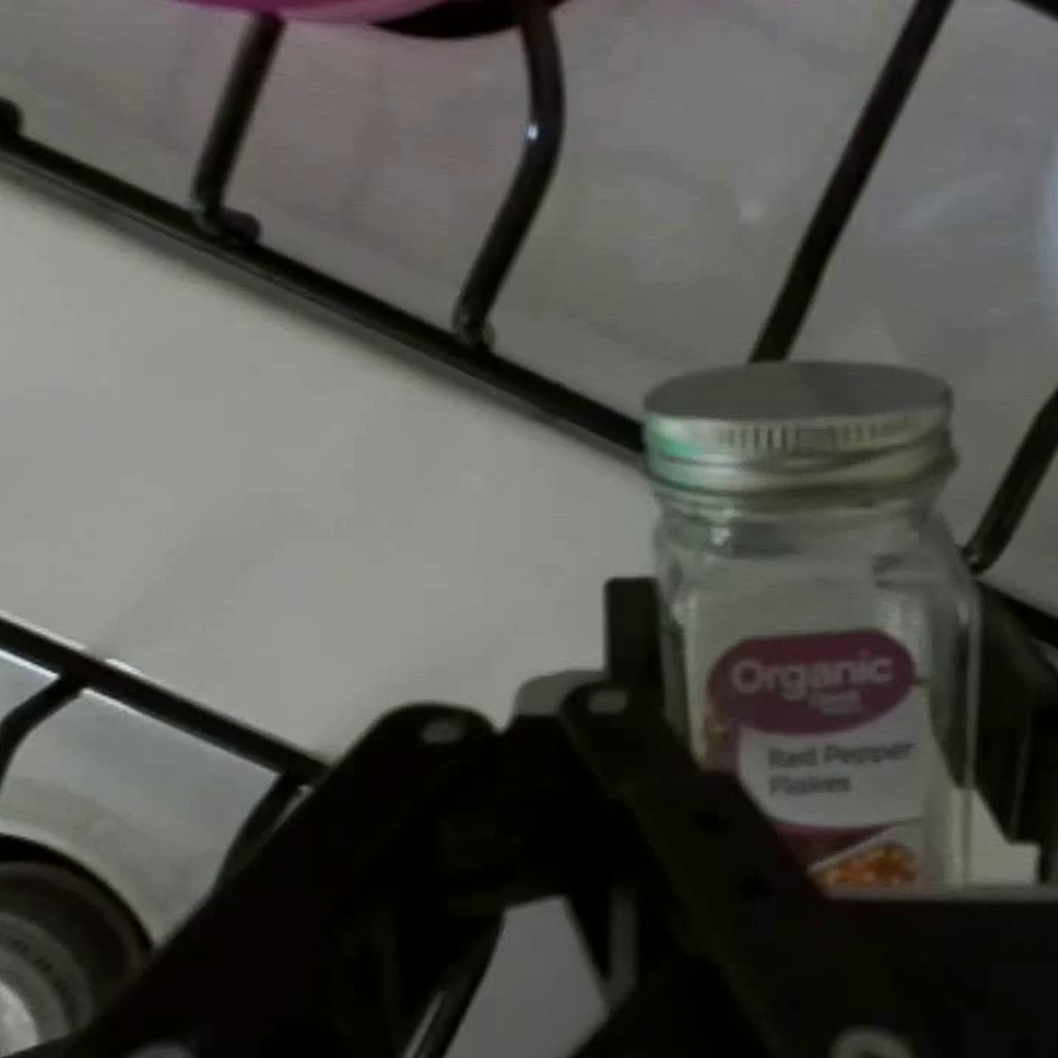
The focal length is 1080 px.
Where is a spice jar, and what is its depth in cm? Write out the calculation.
Location: (803, 591)
Edge pixels: (662, 640), (979, 614)
Size in pixels = sqrt((979 - 662)**2 + (640 - 614)**2) = 318 px
Physical size ~ 4.2 cm
Depth = focal length * physical size / size in pixels = 1080 * 4.2 / 318 = 14.3 cm
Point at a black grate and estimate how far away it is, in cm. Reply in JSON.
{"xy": [8, 738], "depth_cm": 24.1}
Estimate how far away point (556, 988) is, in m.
0.29
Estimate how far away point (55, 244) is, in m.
0.25
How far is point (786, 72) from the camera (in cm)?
24.9
